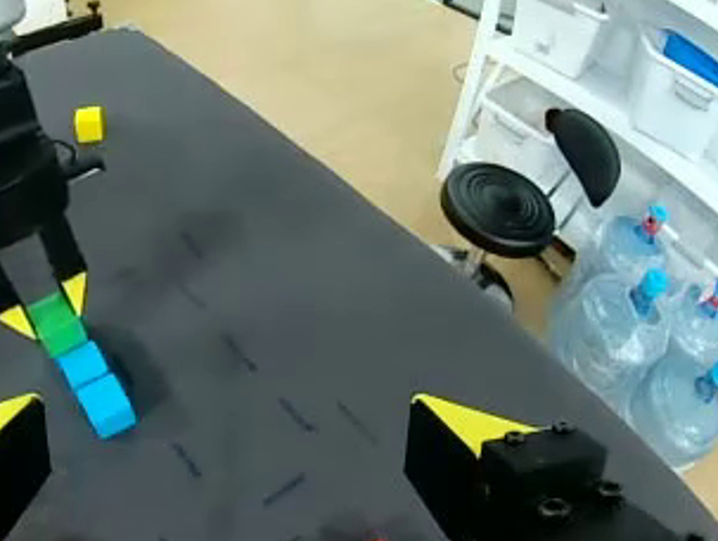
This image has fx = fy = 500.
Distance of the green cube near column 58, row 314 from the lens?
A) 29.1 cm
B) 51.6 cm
A
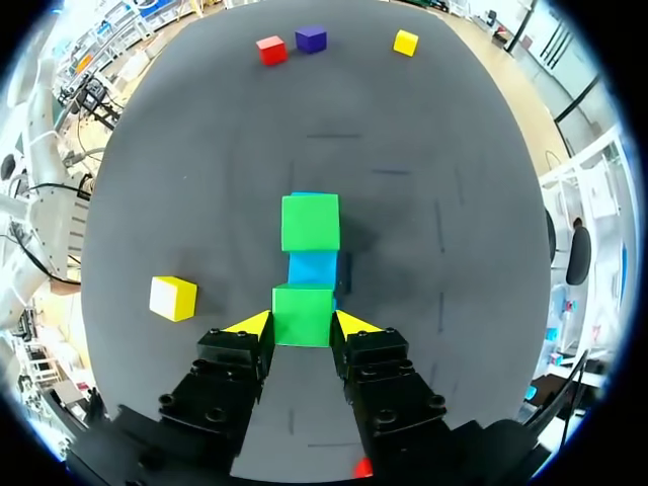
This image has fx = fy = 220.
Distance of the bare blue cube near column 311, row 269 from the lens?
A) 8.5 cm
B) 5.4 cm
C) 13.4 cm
C
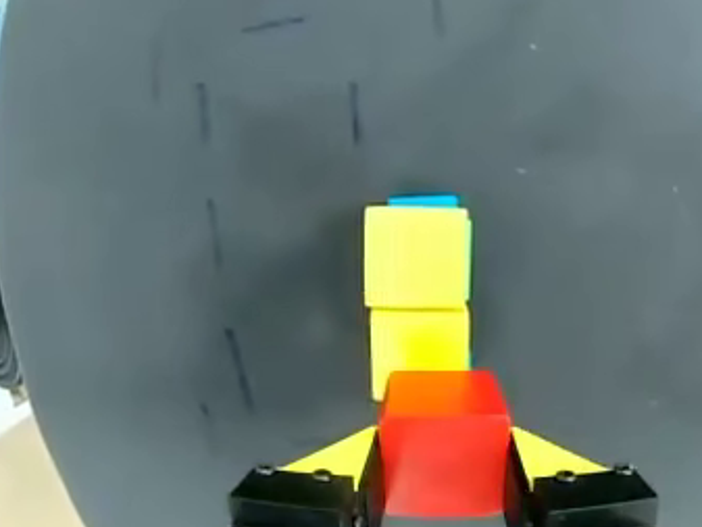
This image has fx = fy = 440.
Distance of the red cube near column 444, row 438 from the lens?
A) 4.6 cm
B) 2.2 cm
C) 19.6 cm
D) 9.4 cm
D
